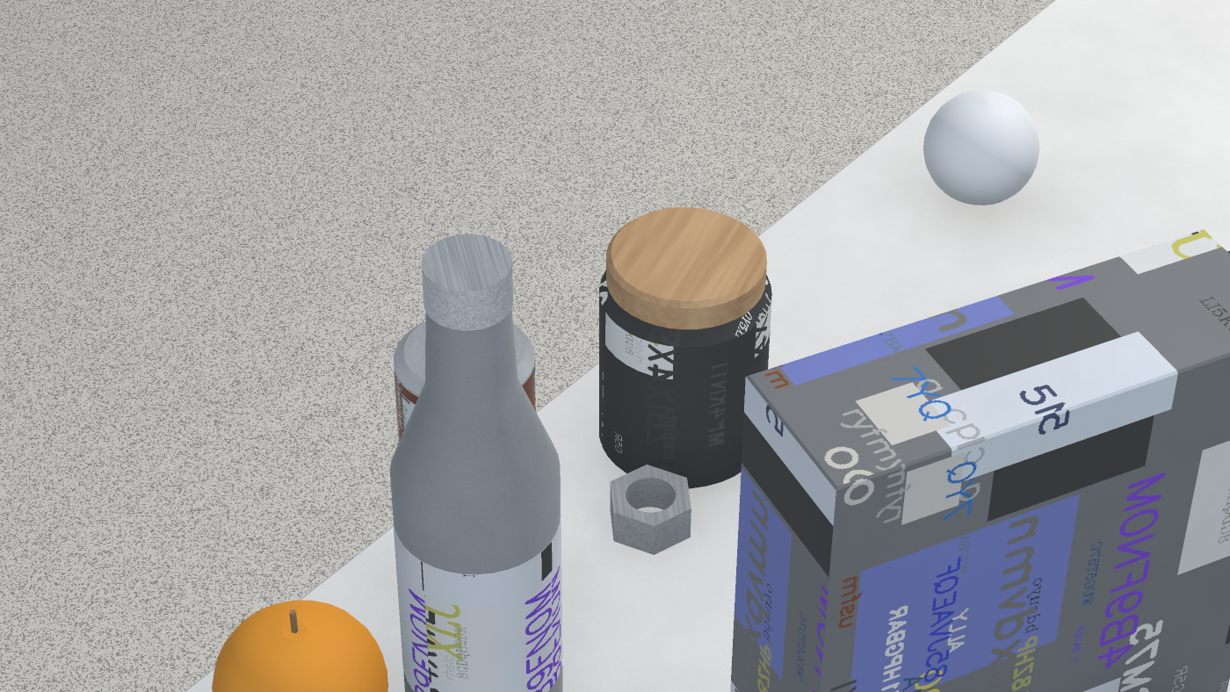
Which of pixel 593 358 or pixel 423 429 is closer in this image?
pixel 423 429

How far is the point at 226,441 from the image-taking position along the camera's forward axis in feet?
6.723

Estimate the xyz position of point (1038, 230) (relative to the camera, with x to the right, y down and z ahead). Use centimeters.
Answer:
(20.2, -5.5, 127.0)

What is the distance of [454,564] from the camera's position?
0.931 meters

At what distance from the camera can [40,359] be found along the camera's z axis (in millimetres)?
2121

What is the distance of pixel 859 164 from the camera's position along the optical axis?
1.309 metres

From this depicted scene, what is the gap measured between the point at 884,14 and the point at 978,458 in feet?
5.607

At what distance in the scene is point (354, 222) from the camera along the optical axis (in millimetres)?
2258

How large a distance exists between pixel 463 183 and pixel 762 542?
56.90 inches

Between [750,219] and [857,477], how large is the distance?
4.775ft

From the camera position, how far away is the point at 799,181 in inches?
90.74

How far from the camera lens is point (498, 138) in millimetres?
2351

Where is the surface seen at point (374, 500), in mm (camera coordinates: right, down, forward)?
(-180, 116, 2000)

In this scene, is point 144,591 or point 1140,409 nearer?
point 1140,409

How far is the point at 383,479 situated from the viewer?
2018mm

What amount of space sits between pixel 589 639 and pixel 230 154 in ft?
4.380

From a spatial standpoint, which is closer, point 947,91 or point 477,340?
point 477,340
